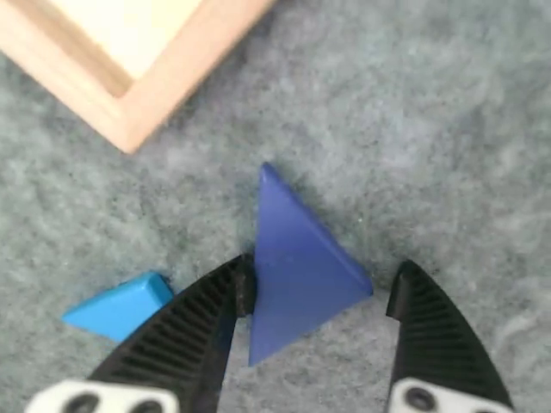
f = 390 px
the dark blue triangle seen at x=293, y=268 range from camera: 113 millimetres
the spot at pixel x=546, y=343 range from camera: 134 millimetres
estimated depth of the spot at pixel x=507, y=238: 116 millimetres
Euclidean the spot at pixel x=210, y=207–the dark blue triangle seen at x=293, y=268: 30 millimetres
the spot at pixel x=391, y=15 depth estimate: 91 millimetres
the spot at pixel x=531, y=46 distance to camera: 93 millimetres
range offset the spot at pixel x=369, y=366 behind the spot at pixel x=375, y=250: 21 millimetres
